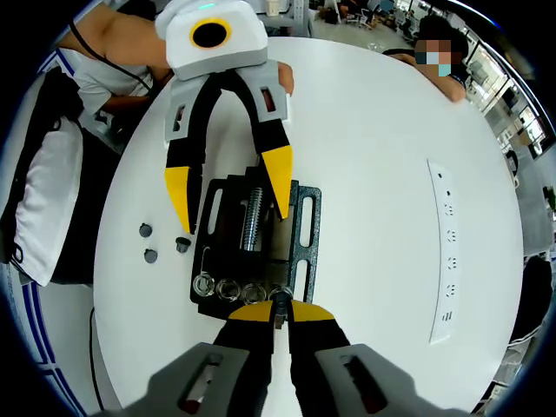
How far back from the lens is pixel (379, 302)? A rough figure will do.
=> about 0.18m
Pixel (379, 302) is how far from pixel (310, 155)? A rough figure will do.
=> about 0.20m
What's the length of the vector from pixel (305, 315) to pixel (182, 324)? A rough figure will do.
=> about 0.18m
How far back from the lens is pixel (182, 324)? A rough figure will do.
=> about 0.17m
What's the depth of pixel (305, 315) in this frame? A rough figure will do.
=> about 0.08m
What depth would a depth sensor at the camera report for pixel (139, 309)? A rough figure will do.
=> about 0.17m
